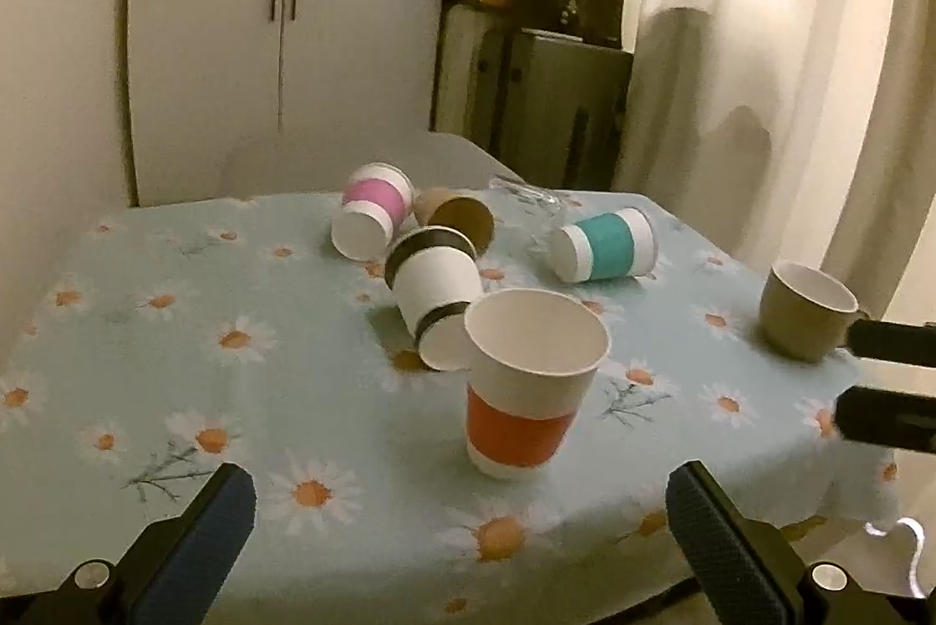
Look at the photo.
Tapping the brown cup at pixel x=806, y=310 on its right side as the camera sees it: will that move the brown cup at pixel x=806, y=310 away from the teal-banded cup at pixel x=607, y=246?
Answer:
no
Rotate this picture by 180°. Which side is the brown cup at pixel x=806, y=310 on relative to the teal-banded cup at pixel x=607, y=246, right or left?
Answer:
left
